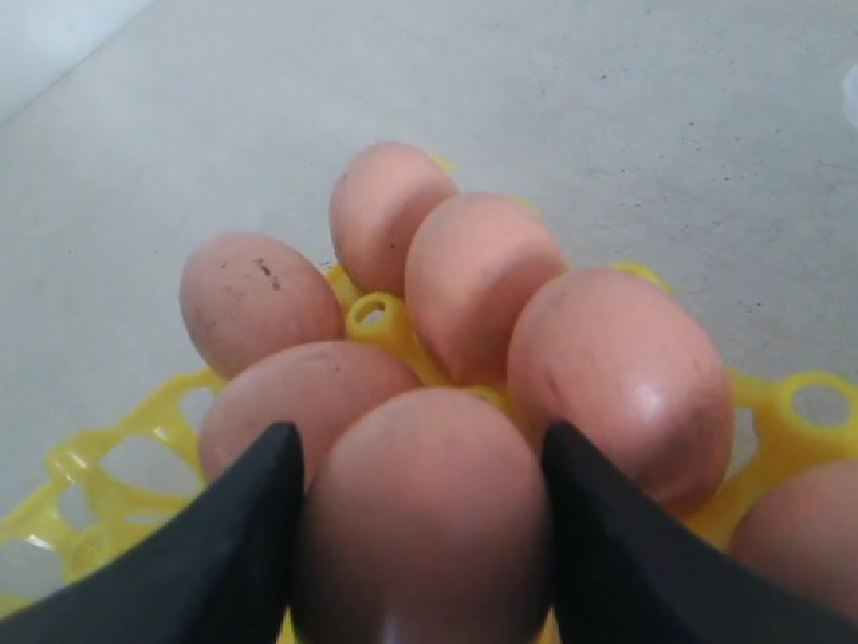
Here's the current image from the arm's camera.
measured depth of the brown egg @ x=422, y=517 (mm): 87
